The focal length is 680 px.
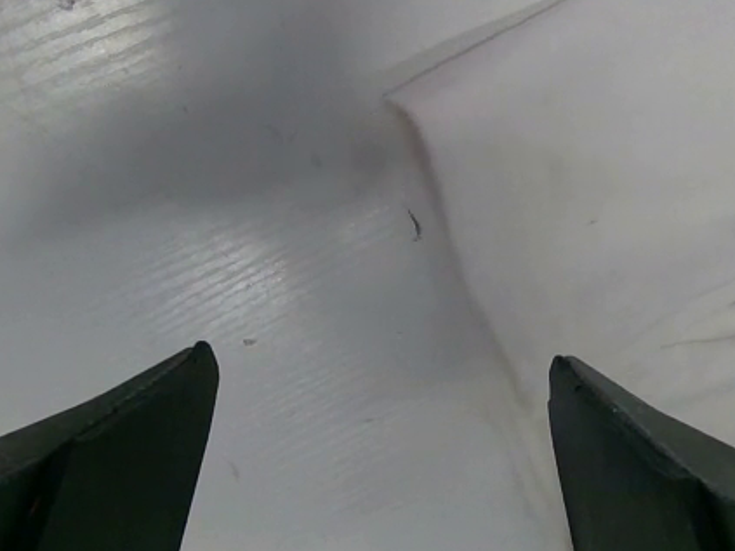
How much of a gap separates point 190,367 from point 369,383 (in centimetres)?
12.2

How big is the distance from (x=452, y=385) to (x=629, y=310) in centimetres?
7.5

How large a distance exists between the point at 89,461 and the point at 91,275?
13.2cm

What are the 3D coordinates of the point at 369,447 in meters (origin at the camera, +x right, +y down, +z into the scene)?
(0.001, 0.066, 0.262)

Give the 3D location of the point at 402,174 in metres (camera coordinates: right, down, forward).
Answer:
(0.012, -0.033, 0.223)

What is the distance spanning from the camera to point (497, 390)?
0.261 meters

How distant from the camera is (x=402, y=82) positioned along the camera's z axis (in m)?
0.212

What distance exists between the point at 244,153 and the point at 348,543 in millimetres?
163

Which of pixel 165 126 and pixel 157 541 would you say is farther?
pixel 165 126

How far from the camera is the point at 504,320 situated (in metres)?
0.250

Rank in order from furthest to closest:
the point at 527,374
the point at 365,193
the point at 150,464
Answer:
1. the point at 527,374
2. the point at 365,193
3. the point at 150,464

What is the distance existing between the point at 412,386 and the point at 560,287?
0.218ft

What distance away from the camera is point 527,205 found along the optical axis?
234mm

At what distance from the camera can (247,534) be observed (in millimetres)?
263

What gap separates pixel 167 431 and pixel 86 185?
0.109m

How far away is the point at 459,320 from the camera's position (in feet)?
0.813

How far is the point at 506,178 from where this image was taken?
0.750 ft

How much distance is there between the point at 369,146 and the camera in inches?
8.58

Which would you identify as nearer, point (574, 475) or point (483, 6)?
point (574, 475)

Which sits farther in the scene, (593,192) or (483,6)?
(593,192)

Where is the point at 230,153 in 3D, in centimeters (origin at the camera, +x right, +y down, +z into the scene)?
(-4.2, -3.7, 21.1)

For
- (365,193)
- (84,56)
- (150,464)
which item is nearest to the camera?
(150,464)

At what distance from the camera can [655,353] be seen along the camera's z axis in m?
0.267
